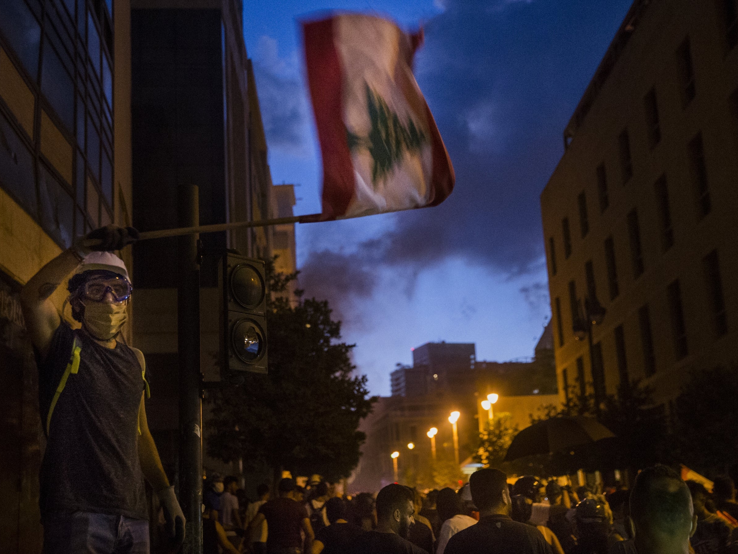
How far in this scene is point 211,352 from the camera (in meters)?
28.7

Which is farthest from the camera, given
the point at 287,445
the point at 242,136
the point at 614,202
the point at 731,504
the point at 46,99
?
the point at 242,136

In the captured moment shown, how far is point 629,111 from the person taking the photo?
32.5m

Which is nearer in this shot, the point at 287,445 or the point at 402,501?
the point at 402,501

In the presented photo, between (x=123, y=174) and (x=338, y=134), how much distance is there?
610 inches

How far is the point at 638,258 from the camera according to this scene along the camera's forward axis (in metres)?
33.1

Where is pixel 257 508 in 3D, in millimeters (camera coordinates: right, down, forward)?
(-1836, 3799, 14168)

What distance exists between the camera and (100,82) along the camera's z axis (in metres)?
16.8

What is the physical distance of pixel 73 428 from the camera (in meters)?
3.52

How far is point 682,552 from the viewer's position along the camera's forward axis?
148 inches

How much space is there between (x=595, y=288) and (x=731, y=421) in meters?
19.3

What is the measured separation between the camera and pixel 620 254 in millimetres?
34387

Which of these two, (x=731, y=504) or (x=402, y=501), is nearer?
(x=402, y=501)

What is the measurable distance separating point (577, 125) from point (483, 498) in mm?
39436

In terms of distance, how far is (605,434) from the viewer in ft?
47.9

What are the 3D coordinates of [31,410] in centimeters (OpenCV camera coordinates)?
(-454, 179, 1161)

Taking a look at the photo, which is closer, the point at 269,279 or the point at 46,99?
the point at 46,99

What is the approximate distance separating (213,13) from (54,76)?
2595 cm

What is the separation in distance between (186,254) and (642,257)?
92.6ft

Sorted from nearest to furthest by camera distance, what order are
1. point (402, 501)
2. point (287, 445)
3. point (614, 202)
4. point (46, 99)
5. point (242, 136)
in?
1. point (402, 501)
2. point (46, 99)
3. point (287, 445)
4. point (614, 202)
5. point (242, 136)

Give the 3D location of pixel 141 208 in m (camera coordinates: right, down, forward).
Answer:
(-9.13, -2.73, 34.55)

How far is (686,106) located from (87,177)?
19.3 meters

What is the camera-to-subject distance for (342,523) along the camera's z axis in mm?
6907
